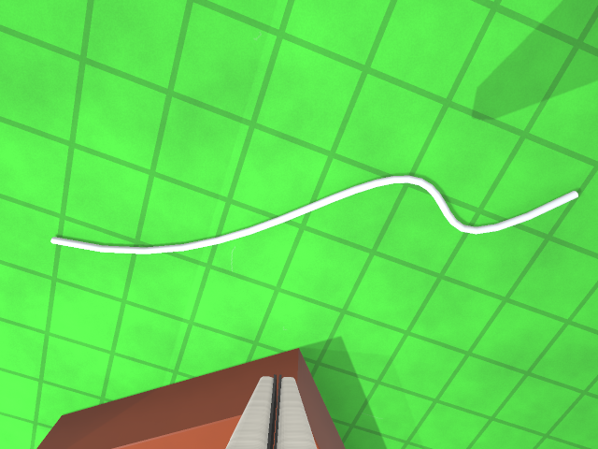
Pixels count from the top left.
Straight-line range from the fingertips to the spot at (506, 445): 0.304 m.
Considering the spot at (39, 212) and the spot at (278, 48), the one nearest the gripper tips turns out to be the spot at (278, 48).
